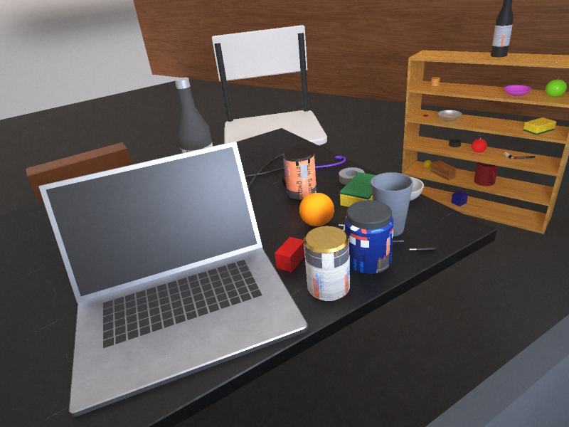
The block located at x=289, y=254 sits 76.3 centimeters from the camera.
The can located at x=327, y=262 sits 65.1 centimeters from the camera.
Pixel x=306, y=226 sits 90.1 centimeters from the camera.
Pixel x=443, y=287 sits 155.3 centimeters from the camera.
The cup located at x=393, y=197 sits 78.0 centimeters from the camera.
Pixel x=298, y=126 sits 187.4 centimeters from the camera.
The photo places pixel x=75, y=301 at a depth of 76.3 centimeters.
Of the two, pixel x=366, y=230 and pixel x=81, y=395, the one nearest the camera is pixel x=81, y=395.
